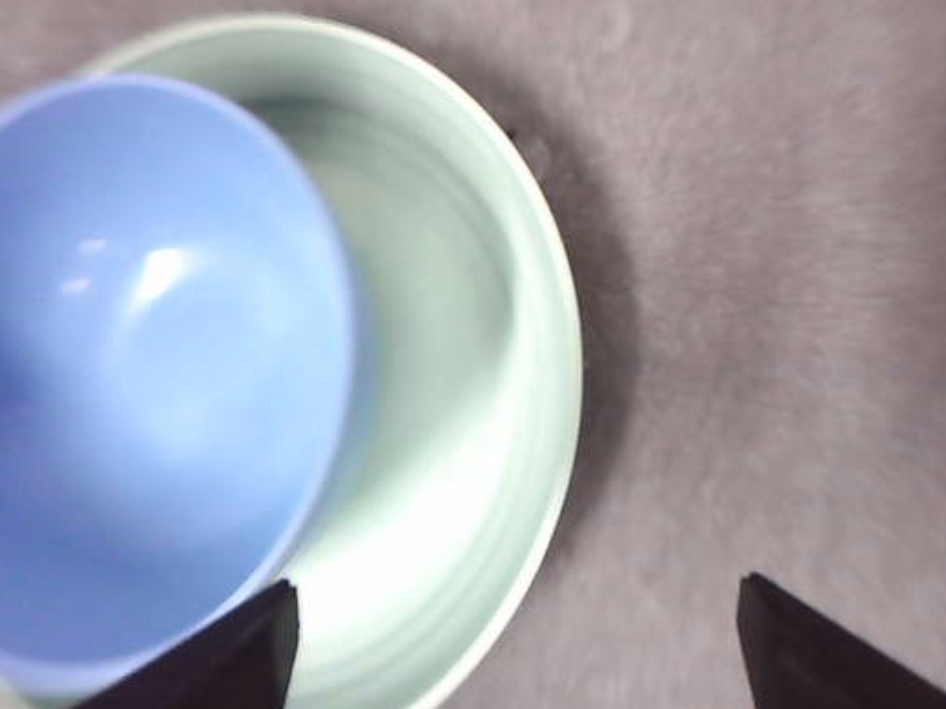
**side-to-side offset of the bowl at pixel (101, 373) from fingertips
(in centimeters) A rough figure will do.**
left: 12 cm

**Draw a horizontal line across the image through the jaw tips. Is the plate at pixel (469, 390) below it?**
no

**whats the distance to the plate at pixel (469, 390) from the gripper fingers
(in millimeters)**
104 mm

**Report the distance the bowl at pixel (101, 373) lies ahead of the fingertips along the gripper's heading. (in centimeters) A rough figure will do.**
13 cm

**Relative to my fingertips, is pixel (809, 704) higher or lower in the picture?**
lower

